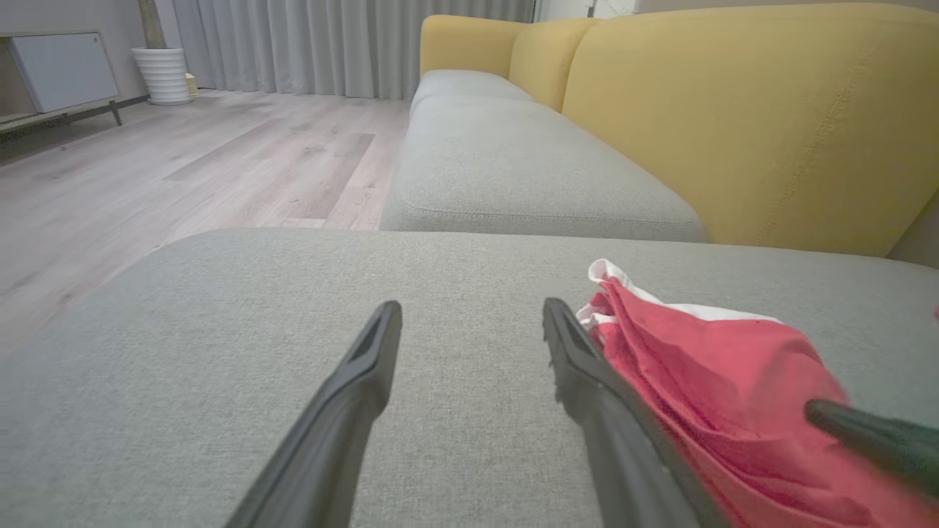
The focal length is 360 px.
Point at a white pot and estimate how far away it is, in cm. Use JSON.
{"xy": [161, 63], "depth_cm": 241.0}
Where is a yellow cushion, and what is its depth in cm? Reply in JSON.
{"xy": [767, 103], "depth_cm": 54.8}
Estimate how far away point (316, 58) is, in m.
3.142
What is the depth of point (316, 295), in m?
0.287
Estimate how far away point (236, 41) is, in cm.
301.5
